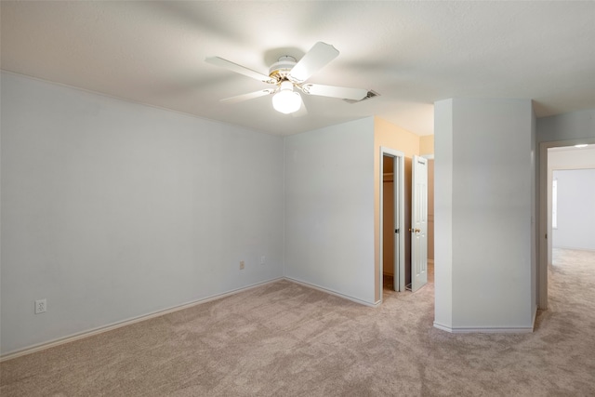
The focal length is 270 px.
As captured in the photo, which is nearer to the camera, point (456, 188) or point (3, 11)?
point (3, 11)

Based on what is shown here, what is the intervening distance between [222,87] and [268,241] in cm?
252

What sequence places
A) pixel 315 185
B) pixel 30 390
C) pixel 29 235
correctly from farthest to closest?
pixel 315 185 → pixel 29 235 → pixel 30 390

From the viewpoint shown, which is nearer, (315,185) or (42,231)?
(42,231)

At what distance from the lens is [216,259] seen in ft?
12.0

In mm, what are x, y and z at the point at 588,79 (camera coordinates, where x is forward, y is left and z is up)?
(2289, -2470, 1008)

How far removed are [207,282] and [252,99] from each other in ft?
7.78

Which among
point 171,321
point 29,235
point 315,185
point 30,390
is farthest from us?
point 315,185

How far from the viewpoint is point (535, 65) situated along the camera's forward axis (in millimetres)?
2061

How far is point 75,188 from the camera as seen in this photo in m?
2.60

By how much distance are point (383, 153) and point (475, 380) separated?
8.34 ft

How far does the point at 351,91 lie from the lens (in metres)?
1.89

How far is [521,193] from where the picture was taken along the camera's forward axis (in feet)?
8.96

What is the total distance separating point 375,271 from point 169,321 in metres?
2.48

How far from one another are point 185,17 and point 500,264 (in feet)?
11.3

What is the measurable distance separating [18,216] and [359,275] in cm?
355

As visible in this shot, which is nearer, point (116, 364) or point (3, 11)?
point (3, 11)

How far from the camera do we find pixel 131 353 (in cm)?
238

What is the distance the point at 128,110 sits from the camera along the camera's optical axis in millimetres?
2926

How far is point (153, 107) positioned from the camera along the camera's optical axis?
10.2 feet

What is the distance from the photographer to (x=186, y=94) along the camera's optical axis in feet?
8.93

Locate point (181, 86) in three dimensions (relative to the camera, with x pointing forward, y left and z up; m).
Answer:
(2.51, 1.08, 1.05)

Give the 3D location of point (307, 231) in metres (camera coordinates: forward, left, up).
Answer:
(4.25, -0.15, -0.53)
